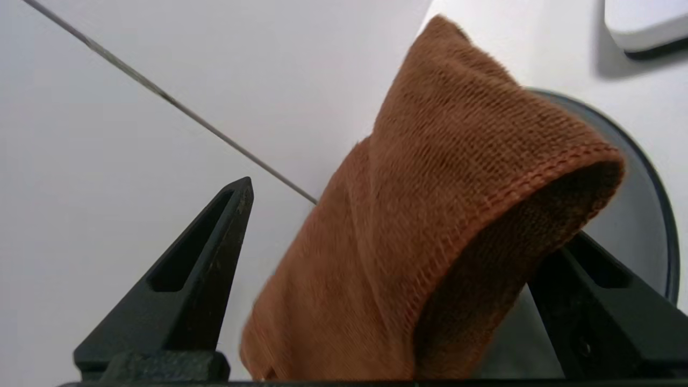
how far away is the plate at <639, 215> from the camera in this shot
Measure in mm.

137

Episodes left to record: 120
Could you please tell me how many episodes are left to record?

There are 120 episodes left to record.

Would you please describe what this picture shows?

A folded brown cloth rests over a grey round dish on a white surface, with black gripper fingers at the lower edges of the view.

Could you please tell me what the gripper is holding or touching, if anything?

Possibly the brown cloth; contact is unclear

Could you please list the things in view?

Brown cloth, grey round dish, white object, black gripper fingers

